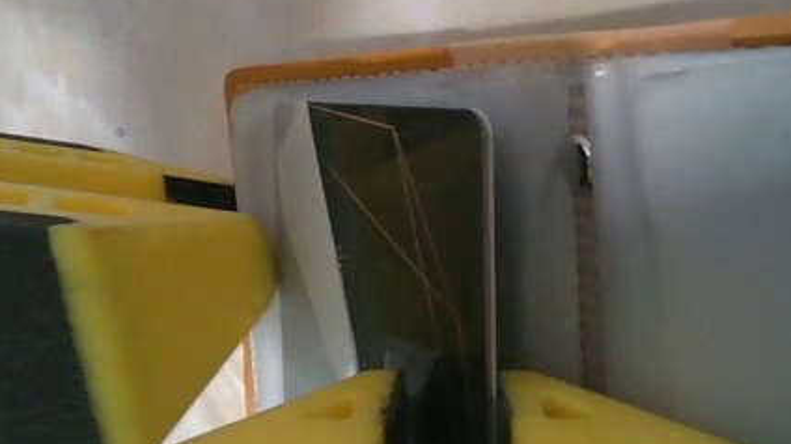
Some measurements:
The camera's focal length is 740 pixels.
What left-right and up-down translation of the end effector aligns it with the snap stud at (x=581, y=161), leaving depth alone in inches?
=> Right 0.6 inches, then up 1.2 inches.
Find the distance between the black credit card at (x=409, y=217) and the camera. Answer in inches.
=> Approx. 3.9 inches.
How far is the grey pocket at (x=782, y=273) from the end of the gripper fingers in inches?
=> Approx. 1.7 inches.
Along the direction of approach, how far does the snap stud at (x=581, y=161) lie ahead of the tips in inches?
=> Approx. 0.3 inches.
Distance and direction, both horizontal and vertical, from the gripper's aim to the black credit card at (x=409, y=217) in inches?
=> Left 0.2 inches, then up 0.7 inches.
